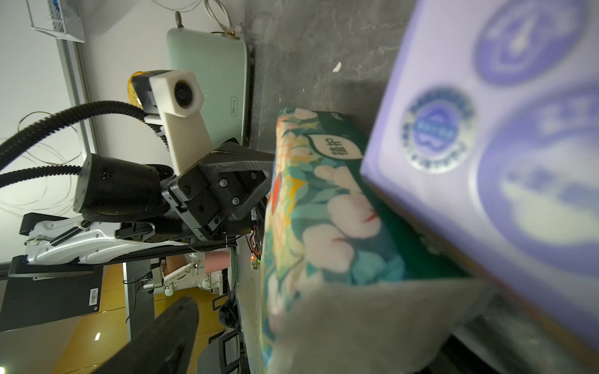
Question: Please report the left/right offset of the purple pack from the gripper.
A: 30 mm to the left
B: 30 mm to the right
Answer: B

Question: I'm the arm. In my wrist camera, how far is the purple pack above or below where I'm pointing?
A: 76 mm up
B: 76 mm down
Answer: A

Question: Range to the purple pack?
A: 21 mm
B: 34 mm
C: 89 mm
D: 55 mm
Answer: B

